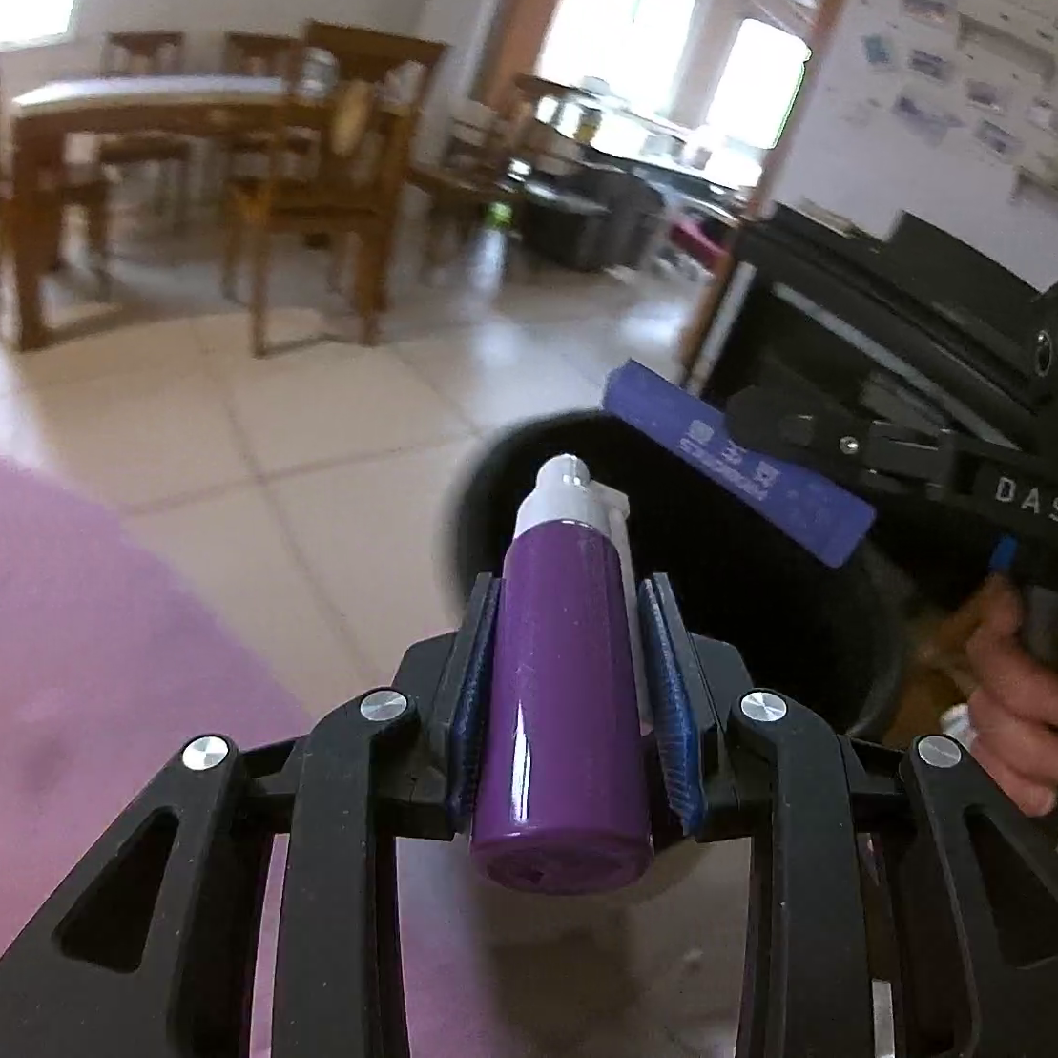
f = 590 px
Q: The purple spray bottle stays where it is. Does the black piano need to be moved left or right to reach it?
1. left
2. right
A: 1. left
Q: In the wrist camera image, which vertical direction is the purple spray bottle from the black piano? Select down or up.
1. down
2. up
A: 1. down
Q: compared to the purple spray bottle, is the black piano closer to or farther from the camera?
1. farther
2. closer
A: 1. farther
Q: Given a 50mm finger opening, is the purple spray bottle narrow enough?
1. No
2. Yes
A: 2. Yes
